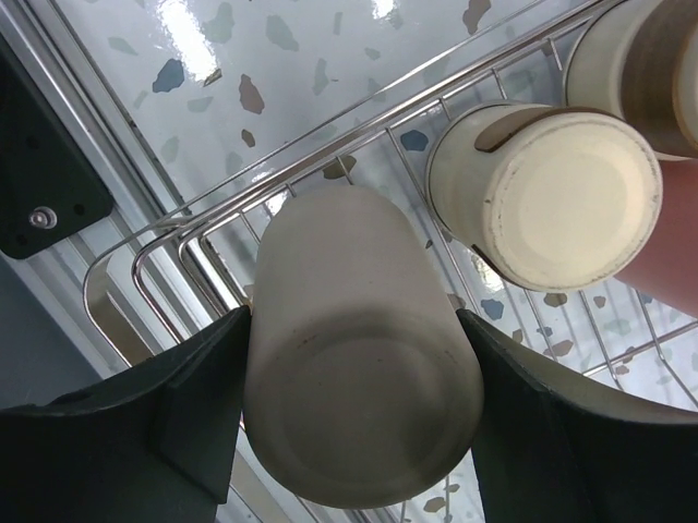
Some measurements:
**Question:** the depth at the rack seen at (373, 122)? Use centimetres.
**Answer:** The rack seen at (373, 122) sits about 24 cm away.

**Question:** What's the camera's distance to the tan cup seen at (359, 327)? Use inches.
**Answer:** Roughly 4 in.

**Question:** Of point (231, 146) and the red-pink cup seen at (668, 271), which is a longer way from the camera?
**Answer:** It would be point (231, 146).

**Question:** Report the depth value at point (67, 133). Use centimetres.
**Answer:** It's 23 cm away.

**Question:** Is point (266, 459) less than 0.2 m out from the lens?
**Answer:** Yes

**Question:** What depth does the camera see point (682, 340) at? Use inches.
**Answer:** That's 12 in.

